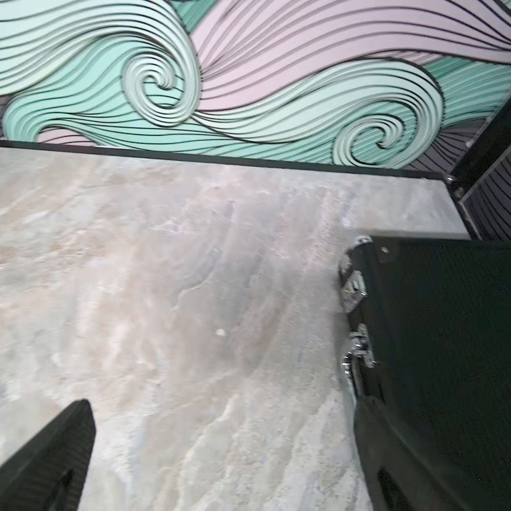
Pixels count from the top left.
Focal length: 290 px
Measured from the camera, the black case located at (479, 355) is 0.24m away.
The sideways correction needed to align the end effector with the black case located at (479, 355) is 0.21m right.
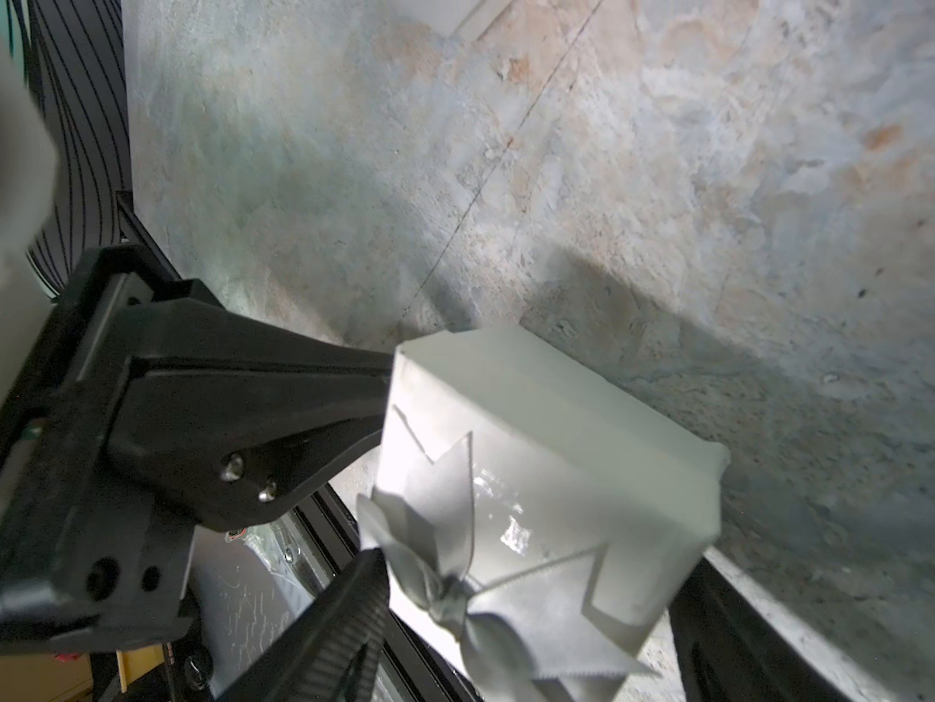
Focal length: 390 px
Measured from the camera, the ribbon bow is 0.09m away.
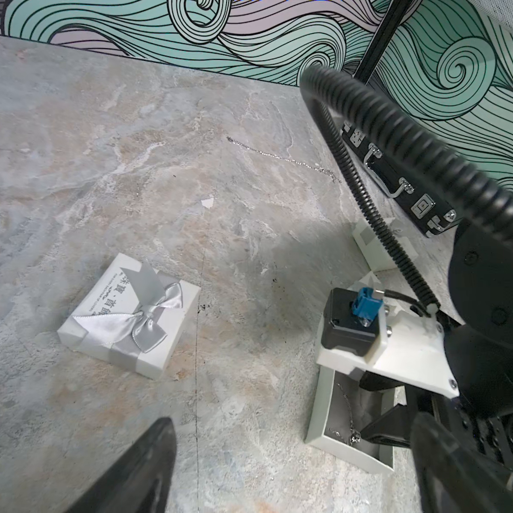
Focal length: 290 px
Measured from the camera, the grey bow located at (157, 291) is 0.23m away.
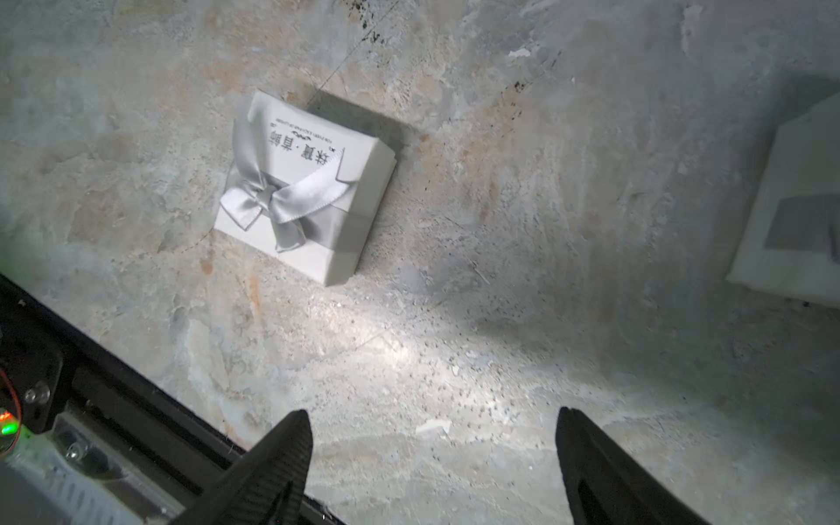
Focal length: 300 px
Measured from the camera, the ribbon bow is 0.15m away.
